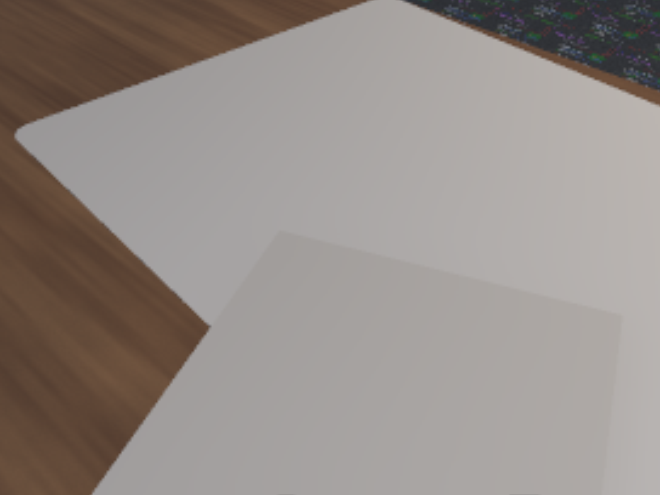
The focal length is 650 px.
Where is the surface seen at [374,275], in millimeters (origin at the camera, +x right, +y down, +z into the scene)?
(13, 9, 193)

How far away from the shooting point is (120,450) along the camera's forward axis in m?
0.155

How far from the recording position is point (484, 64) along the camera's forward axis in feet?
0.998

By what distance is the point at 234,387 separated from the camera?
0.163 metres

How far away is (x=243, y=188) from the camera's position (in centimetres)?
23.5

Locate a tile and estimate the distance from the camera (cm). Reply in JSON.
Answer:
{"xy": [379, 447], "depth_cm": 14.9}

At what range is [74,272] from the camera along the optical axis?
0.668 ft

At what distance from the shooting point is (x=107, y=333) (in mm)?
184

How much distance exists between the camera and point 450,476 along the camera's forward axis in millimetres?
142

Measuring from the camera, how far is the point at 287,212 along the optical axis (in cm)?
22.4
